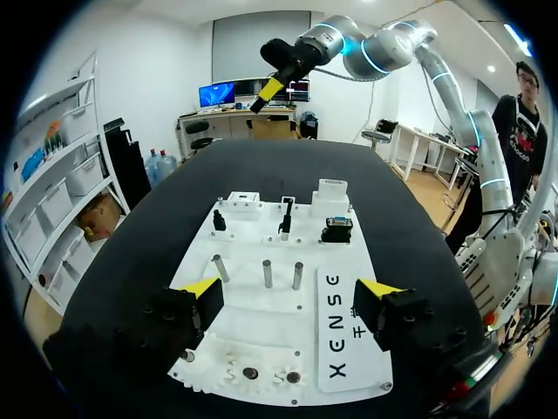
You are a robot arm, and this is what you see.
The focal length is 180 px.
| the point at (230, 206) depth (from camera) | 30.2 cm |
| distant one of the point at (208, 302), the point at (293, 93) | the point at (293, 93) |
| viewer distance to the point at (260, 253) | 23.4 cm |
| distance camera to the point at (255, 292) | 18.3 cm |
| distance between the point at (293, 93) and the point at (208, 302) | 293.1 cm |
